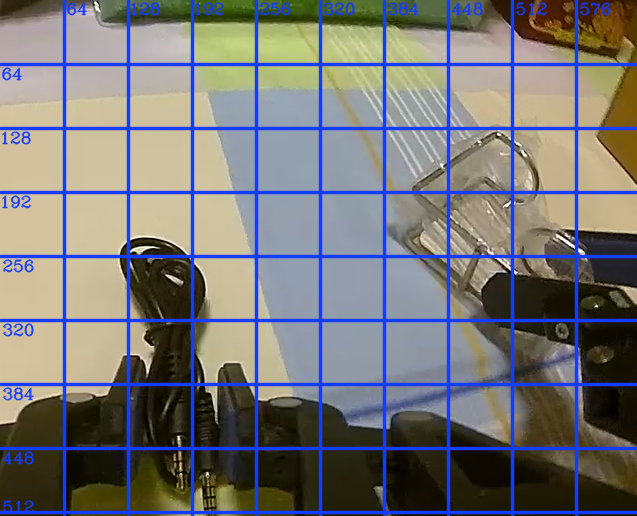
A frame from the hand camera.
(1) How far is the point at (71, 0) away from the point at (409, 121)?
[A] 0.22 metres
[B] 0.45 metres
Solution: A
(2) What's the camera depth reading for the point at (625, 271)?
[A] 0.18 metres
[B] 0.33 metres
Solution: A
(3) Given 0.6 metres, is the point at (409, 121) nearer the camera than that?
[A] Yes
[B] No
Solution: A
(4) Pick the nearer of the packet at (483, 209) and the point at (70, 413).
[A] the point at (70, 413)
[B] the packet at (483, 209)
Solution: A
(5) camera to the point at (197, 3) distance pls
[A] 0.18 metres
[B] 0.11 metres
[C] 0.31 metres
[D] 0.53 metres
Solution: C
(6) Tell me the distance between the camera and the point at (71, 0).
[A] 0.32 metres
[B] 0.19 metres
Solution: A
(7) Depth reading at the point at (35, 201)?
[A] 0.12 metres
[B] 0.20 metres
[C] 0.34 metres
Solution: B
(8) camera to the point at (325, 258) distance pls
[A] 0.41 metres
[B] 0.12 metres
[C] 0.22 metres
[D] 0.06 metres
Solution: C
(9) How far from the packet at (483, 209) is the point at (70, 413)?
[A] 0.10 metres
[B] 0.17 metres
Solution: B
